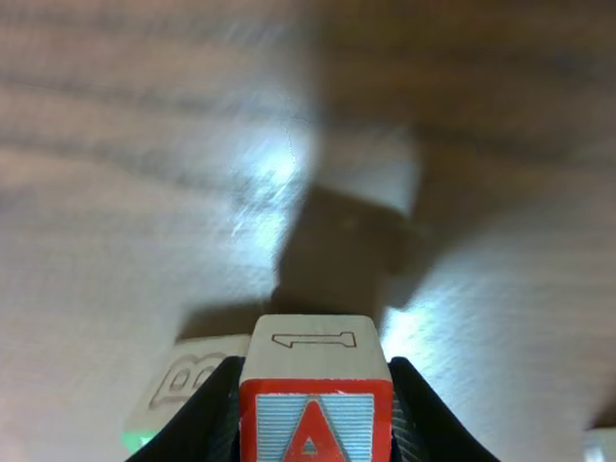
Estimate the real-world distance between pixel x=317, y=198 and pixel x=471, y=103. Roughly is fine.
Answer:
The actual distance between pixel x=317, y=198 and pixel x=471, y=103 is close to 0.04 m.
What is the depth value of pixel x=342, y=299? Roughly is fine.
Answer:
From the look of it, pixel x=342, y=299 is 0.11 m from the camera.
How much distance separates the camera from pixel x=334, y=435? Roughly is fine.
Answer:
Pixel x=334, y=435 is at a depth of 0.08 m.
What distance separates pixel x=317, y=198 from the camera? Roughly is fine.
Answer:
The distance from the camera to pixel x=317, y=198 is 0.09 m.
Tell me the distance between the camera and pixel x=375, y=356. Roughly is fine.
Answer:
Measured from the camera, pixel x=375, y=356 is 0.09 m away.
